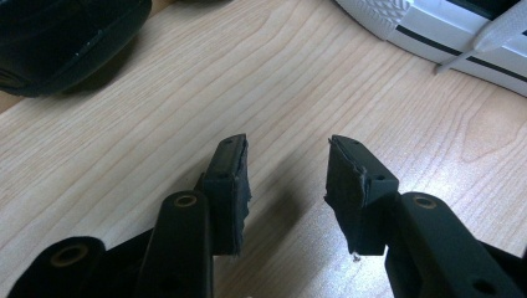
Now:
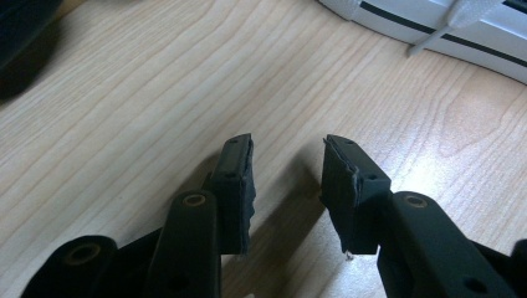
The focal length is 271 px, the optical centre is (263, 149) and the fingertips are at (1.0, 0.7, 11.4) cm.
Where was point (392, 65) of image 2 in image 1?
[421, 80]
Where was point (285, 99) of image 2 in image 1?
[328, 105]
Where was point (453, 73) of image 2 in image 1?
[475, 90]
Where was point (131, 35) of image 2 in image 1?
[196, 42]
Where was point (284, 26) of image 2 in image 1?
[327, 42]
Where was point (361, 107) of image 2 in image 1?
[393, 115]
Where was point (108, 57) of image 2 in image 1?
[177, 60]
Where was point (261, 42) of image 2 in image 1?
[308, 55]
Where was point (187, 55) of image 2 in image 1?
[244, 62]
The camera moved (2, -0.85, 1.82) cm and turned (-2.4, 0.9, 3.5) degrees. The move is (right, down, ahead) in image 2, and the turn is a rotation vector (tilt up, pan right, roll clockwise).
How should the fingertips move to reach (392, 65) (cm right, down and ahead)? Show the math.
Match in image 1: (421, 80)
Lens distortion: small
Without the rotation = (421, 80) rotated by (2.4, -0.9, -3.5) degrees = (412, 59)
Parallax in x = 412 - 392 = 20 px
Pixels from centre = 412 - 263 = 149 px
Depth = (focal length * move right - pixels from centre * move ahead) / parallax = (271 * 2 - 149 * 1.82) / 20 = (542 - 271.18) / 20 = 270.82 / 20 = 13.5 cm
Right of the camera = (x - centre x) * depth / focal length = (392 - 263) * 13.5 / 271 = 6.4 cm
Down from the camera = (y - centre y) * depth / focal length = (65 - 149) * 13.5 / 271 = -4.2 cm
From the fingertips = (right, down, depth) - fingertips = (6.4, -4.2, 13.5) - (1.0, 0.7, 11.4) = (5.4, -4.9, 2.1) cm
Between the fingers? no
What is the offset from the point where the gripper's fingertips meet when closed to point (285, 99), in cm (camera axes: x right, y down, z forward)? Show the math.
Match in image 1: (328, 105)
Lens distortion: small
Without the rotation = (328, 105) rotated by (2.4, -0.9, -3.5) degrees = (321, 90)
Parallax in x = 321 - 285 = 36 px
Pixels from centre = 321 - 263 = 58 px
Depth = (focal length * move right - pixels from centre * move ahead) / parallax = (271 * 2 - 58 * 1.82) / 36 = (542 - 105.56) / 36 = 436.44 / 36 = 12.1 cm
Right of the camera = (x - centre x) * depth / focal length = (285 - 263) * 12.1 / 271 = 1.0 cm
Down from the camera = (y - centre y) * depth / focal length = (99 - 149) * 12.1 / 271 = -2.2 cm
From the fingertips = (right, down, depth) - fingertips = (1.0, -2.2, 12.1) - (1.0, 0.7, 11.4) = (0.0, -2.9, 0.7) cm
Between the fingers? no
